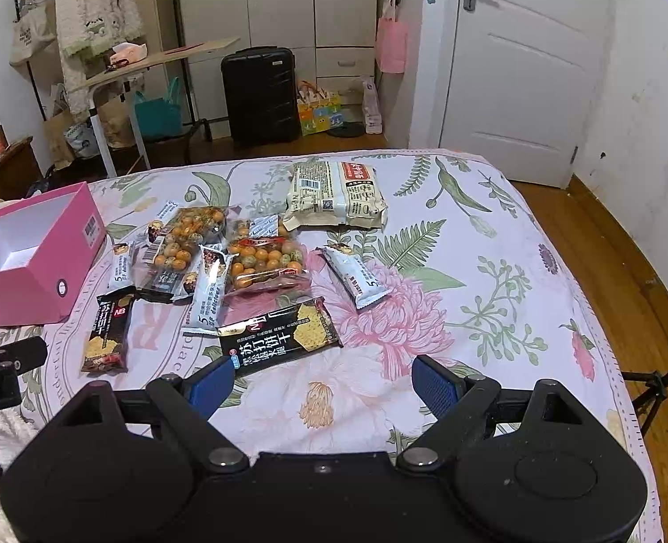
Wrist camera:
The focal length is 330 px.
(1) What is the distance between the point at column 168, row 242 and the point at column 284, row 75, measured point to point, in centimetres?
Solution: 137.2 centimetres
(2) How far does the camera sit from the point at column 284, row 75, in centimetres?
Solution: 140.5 centimetres
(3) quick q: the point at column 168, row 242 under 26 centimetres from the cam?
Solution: nope
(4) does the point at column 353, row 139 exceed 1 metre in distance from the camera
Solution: yep
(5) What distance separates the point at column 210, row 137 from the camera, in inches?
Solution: 68.9 inches
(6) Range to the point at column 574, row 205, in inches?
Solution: 55.5 inches
